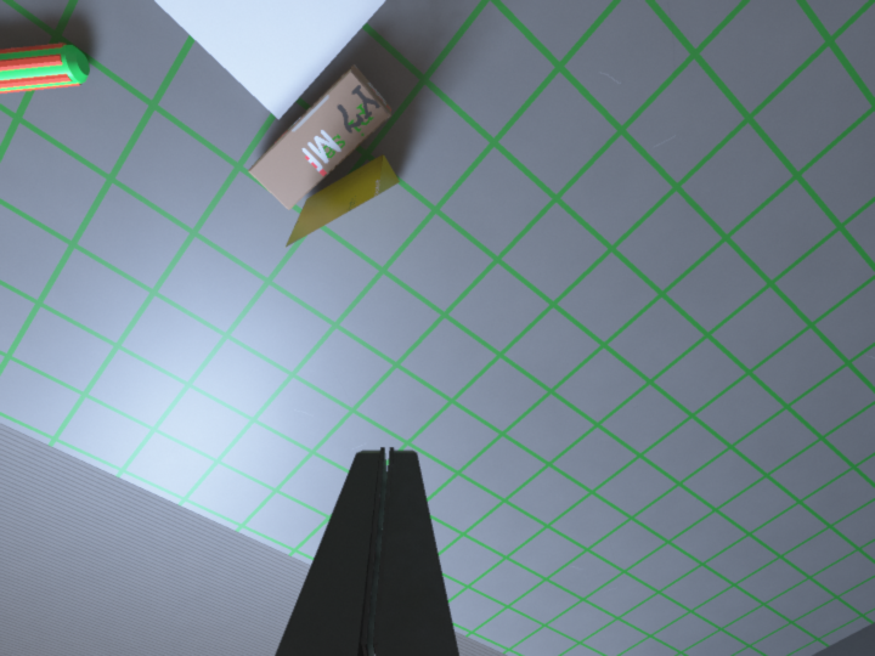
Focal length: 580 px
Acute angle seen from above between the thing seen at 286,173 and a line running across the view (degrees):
40
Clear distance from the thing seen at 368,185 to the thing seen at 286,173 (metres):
0.004
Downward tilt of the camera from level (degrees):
59
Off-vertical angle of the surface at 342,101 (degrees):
90
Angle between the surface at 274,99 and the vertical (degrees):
90
